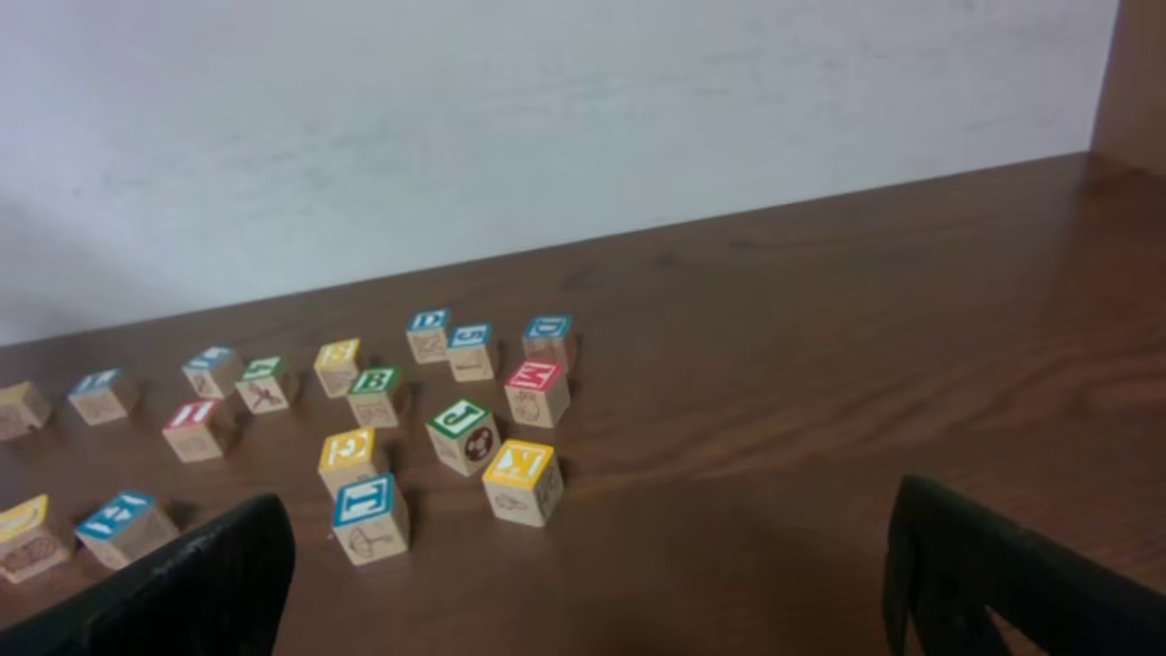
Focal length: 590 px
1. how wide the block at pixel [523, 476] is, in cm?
Around 4.2 cm across.
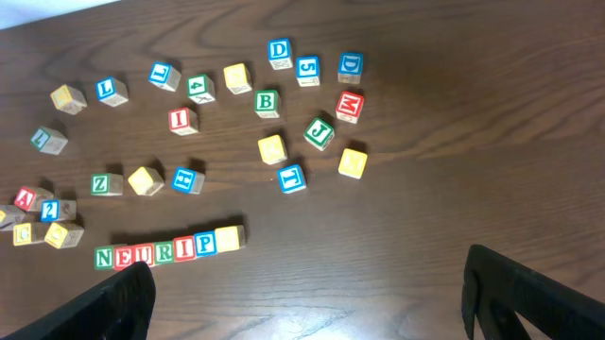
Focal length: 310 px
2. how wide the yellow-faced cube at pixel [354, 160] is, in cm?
Around 3.0 cm across.
